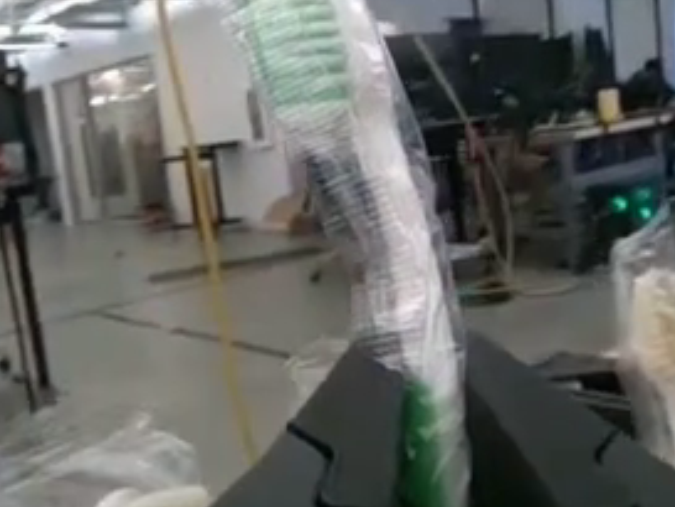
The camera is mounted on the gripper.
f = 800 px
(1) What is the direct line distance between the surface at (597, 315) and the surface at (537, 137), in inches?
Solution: approx. 56 in
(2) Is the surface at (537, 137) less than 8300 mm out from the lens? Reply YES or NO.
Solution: YES
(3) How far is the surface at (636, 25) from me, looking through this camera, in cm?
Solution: approx. 537 cm
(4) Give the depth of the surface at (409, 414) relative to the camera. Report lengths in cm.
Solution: approx. 8 cm
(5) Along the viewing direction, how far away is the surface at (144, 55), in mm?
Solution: approx. 5424 mm
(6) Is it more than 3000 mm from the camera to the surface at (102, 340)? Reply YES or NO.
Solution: YES
